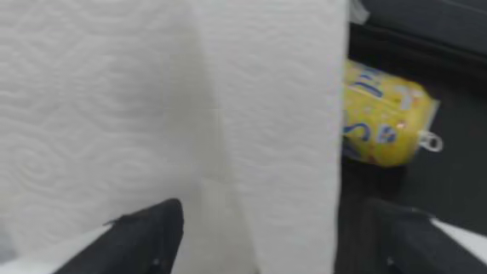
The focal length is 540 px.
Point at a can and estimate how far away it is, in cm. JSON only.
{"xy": [383, 111], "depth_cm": 37.2}
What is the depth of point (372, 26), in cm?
53.4
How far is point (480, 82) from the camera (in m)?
0.512
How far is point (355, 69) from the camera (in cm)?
39.0
